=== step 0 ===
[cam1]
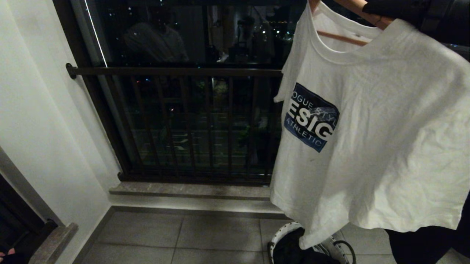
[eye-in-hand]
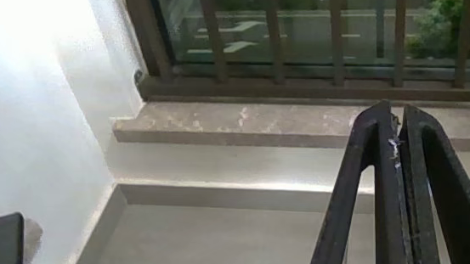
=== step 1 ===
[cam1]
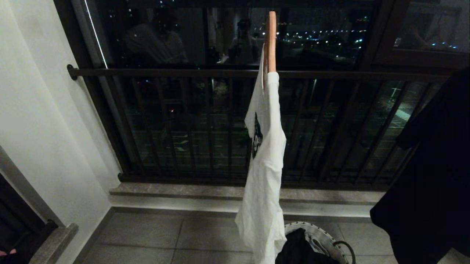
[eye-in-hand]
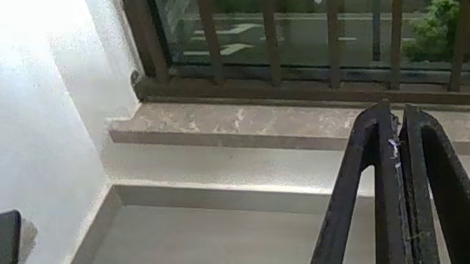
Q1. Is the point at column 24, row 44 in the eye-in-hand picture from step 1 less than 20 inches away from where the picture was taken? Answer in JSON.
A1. {"answer": false}

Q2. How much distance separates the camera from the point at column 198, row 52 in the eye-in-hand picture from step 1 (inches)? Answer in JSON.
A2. {"answer_in": 50.1}

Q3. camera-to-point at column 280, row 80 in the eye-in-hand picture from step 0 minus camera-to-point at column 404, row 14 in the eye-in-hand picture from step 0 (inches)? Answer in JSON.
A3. {"answer_in": 6.2}

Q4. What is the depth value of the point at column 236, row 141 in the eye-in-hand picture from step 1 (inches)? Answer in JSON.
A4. {"answer_in": 47.6}

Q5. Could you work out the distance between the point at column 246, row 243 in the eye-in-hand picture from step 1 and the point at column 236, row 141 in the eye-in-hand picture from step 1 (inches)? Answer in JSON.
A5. {"answer_in": 10.4}

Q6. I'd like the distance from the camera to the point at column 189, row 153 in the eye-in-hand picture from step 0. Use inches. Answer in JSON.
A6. {"answer_in": 52.0}

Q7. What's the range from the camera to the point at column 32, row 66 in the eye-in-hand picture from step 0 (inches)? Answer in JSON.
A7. {"answer_in": 44.8}

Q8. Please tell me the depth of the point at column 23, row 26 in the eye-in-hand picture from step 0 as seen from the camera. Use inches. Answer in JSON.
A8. {"answer_in": 43.5}

